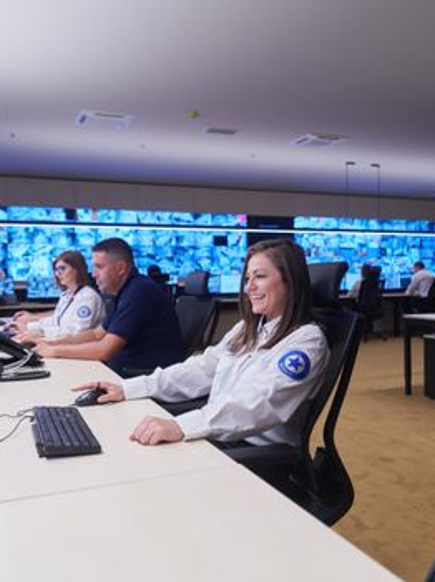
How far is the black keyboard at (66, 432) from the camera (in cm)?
147.0
